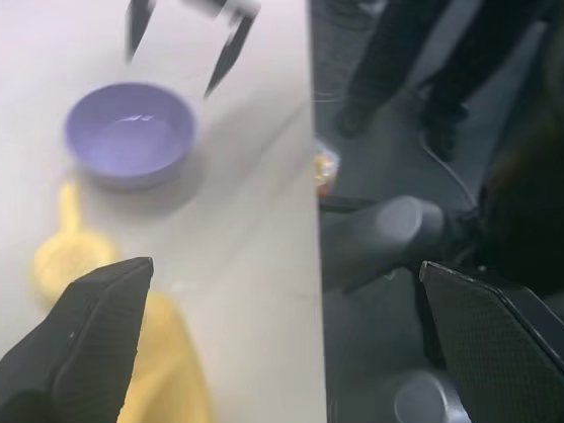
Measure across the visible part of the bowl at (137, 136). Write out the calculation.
Physical size ≈ 12.6 cm
Opposite edges: (66, 136), (194, 136)
Apparent size = 194 − 66 = 128 px
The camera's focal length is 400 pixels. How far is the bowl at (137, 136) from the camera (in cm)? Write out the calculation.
Distance from the camera = focal length × physical size ÷ apparent size = 400 × 12.6 ÷ 128 = 39.4 cm
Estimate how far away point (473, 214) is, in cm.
50.9
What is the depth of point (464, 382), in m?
0.082
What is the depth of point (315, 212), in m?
0.428
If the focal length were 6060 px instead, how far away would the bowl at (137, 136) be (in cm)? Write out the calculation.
Distance from the camera = focal length × physical size ÷ apparent size = 6060 × 12.6 ÷ 128 = 596.5 cm
